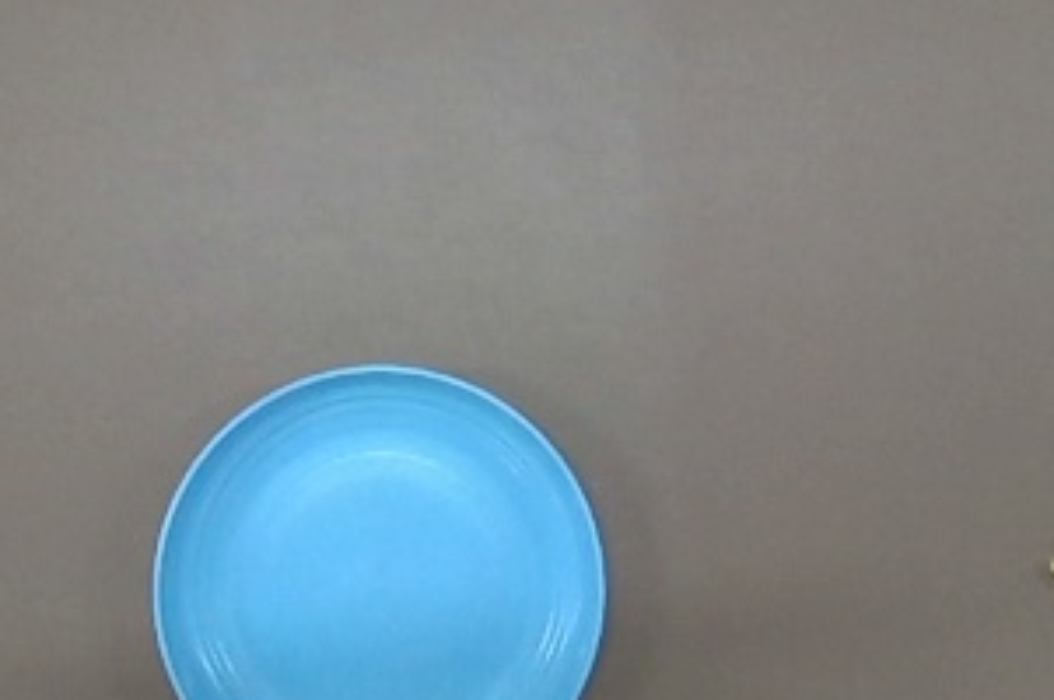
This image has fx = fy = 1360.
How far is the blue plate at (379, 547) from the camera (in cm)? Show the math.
Physical span ≈ 19.7 cm
Edge pixels: (155, 593), (604, 593)
Span in pixels = 604 - 155 = 449 px
Depth = focal length × physical span / span in pixels = 1360 × 19.7 / 449 = 59.7 cm
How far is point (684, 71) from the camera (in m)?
0.627
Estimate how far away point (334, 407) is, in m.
0.609
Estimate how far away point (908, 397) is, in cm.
62.2
